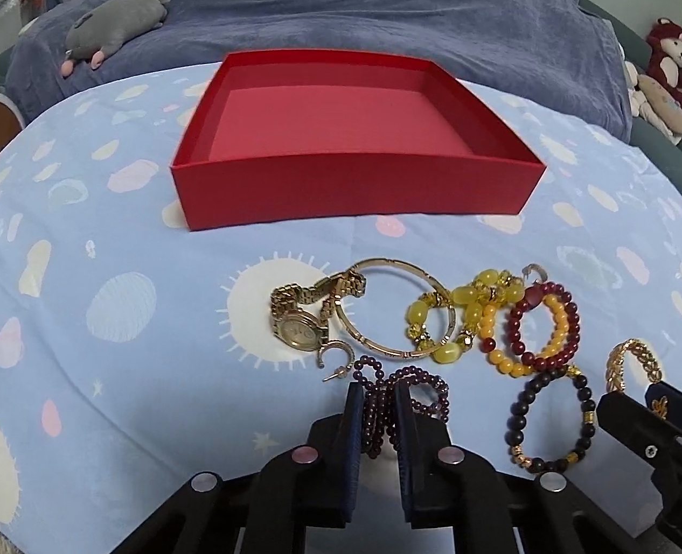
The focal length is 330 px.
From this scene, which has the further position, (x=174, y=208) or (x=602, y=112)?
(x=602, y=112)

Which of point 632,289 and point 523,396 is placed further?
point 632,289

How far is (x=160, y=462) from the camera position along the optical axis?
0.113 m

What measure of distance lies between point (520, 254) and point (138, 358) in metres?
0.244

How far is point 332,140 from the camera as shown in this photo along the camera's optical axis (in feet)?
0.883

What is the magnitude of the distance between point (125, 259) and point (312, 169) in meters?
0.128

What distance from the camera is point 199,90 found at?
339 mm

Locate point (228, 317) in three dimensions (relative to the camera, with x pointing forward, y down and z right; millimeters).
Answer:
(161, 19, -57)

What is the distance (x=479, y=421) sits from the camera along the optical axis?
0.137m

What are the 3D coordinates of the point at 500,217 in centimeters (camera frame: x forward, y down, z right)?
(22.9, -4.7, 12.0)

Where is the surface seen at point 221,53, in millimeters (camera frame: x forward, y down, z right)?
(705, -604, -336)

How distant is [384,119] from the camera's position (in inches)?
12.05

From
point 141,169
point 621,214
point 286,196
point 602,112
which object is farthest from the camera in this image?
point 602,112

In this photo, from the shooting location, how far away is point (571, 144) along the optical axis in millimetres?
371

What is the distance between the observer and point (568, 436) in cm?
13.1

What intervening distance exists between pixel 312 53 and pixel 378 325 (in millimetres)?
320

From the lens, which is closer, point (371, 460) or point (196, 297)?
point (371, 460)

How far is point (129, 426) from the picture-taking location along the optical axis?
0.394 feet

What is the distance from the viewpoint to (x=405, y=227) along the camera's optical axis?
21.0cm

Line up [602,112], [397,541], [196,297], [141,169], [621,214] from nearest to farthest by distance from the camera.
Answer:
[397,541] → [196,297] → [141,169] → [621,214] → [602,112]

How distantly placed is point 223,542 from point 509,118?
495mm

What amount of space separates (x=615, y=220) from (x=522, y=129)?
171 millimetres

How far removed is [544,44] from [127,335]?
59.50 inches
